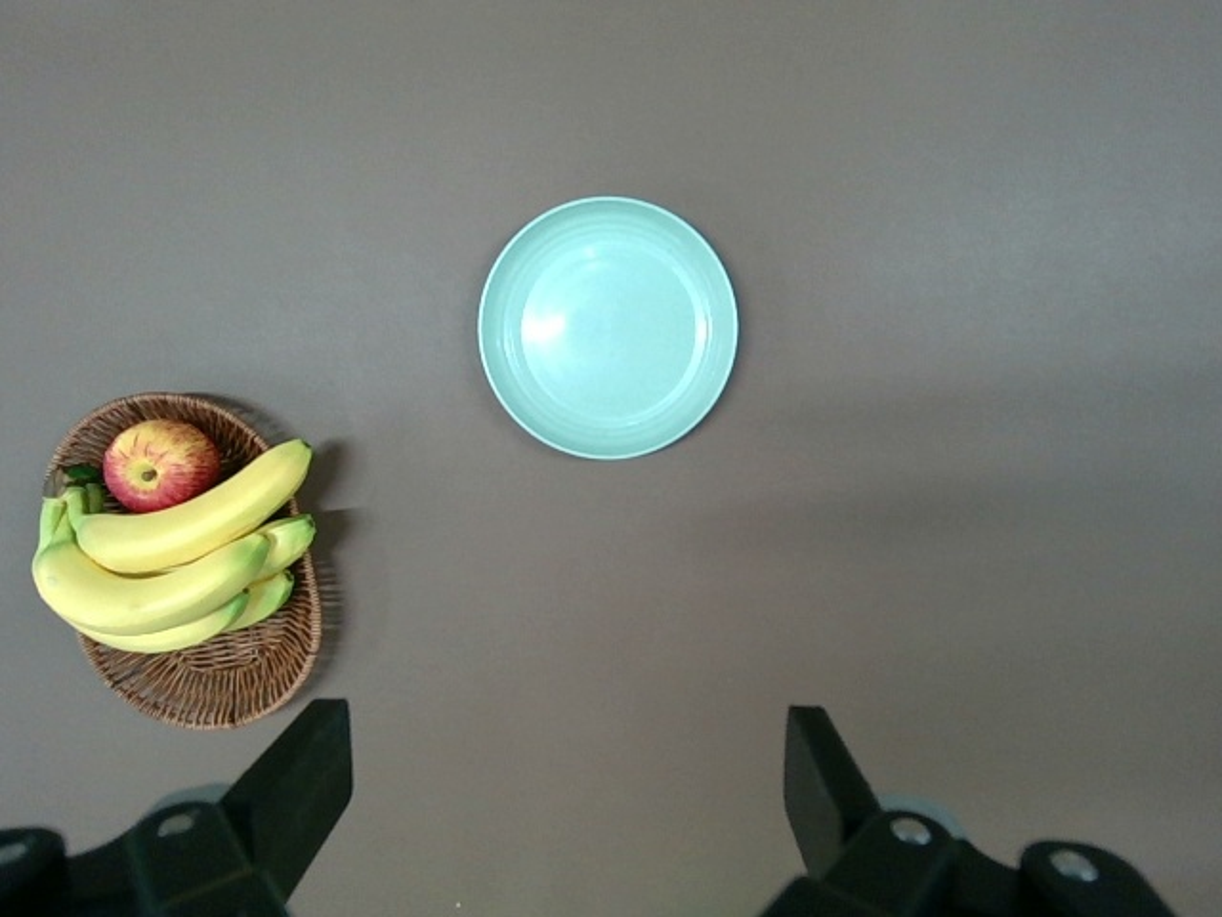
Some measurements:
Tell me the width of the mint-green plate at (x=608, y=316) in the real world. Answer in millimetres. Roughly is fine. Digits only.

198

Tell which is farther away: the red-yellow apple at (x=159, y=463) or the brown wicker basket at (x=222, y=682).

brown wicker basket

Quick one: depth of the mint-green plate at (x=608, y=316)? Answer in millimetres. Roughly is fine. Digits only.

584

